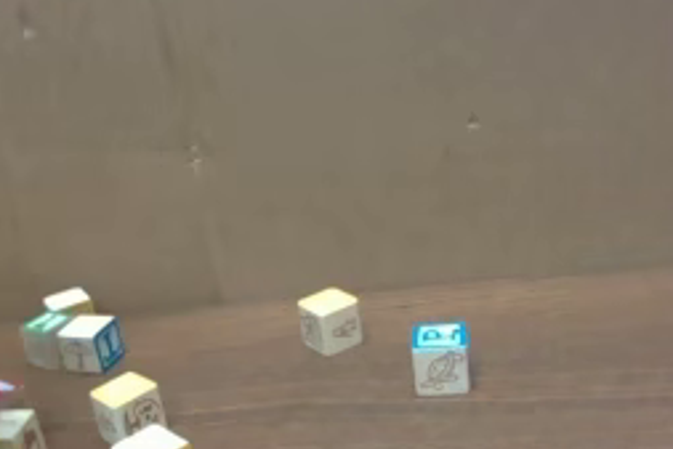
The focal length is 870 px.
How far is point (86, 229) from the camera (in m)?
0.660
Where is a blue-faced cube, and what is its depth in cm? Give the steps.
Position in the image: (440, 338)
Endpoints: (441, 322), (441, 394)
Size in the image = 394 - 322 = 72 px
Actual size ≈ 4.0 cm
Distance from the camera = focal length × actual size / size in the image = 870 × 4.0 / 72 = 48.3 cm
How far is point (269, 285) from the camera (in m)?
0.650
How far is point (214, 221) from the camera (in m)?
0.636
